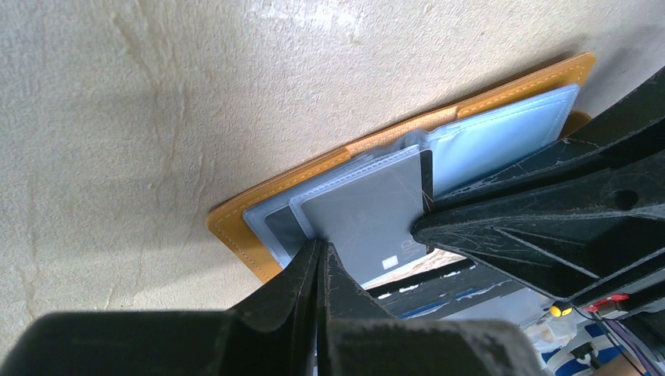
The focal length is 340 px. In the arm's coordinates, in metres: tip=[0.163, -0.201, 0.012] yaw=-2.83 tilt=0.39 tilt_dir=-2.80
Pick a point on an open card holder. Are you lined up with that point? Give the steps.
Open card holder: at (235, 229)
Where the gripper would land: (312, 229)
Offset right in the image ≈ -0.031 m
Offset up in the image ≈ 0.022 m
Image right, in the arm's axes = (cos(yaw), sin(yaw)) = (cos(-2.83), sin(-2.83)) = (-0.952, -0.307)
Image up, in the arm's axes = (-sin(yaw), cos(yaw)) = (0.307, -0.952)
Move = offset right × image right + offset up × image up = -0.031 × (-0.952, -0.307) + 0.022 × (0.307, -0.952) = (0.036, -0.011) m
Target = tip + move = (0.163, -0.201) + (0.036, -0.011) = (0.199, -0.212) m
Length of the move = √(0.036² + (-0.011)²) = 0.038 m
Lined up (within 0.02 m)? 0.038 ≥ 0.02, so no
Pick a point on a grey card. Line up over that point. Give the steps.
Grey card: at (368, 216)
Where the gripper would land: (312, 229)
Offset right in the image ≈ 0.023 m
Offset up in the image ≈ 0.009 m
Image right, in the arm's axes = (cos(yaw), sin(yaw)) = (cos(-2.83), sin(-2.83)) = (-0.952, -0.307)
Image up, in the arm's axes = (-sin(yaw), cos(yaw)) = (0.307, -0.952)
Move = offset right × image right + offset up × image up = 0.023 × (-0.952, -0.307) + 0.009 × (0.307, -0.952) = (-0.019, -0.016) m
Target = tip + move = (0.163, -0.201) + (-0.019, -0.016) = (0.144, -0.217) m
Length of the move = √((-0.019)² + (-0.016)²) = 0.025 m
Already lined up (within 0.02 m)? 0.025 ≥ 0.02, so no
